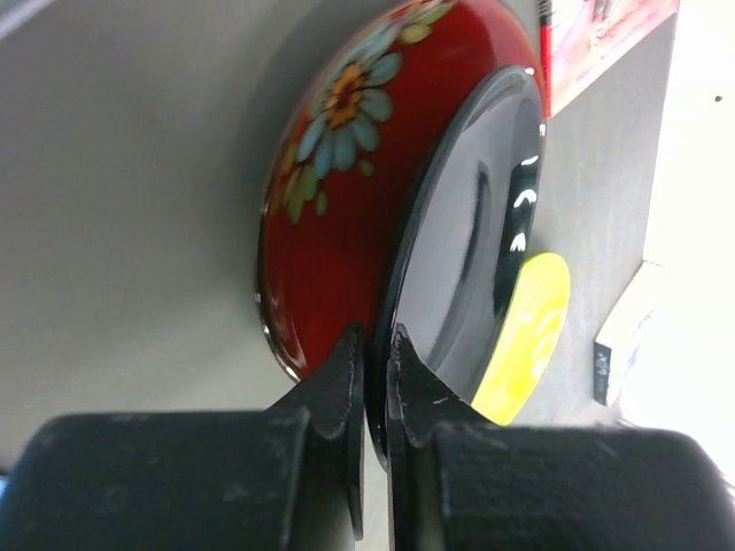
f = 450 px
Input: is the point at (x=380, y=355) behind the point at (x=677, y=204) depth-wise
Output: No
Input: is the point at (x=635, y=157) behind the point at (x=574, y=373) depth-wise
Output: No
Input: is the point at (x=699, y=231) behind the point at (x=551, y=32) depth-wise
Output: Yes
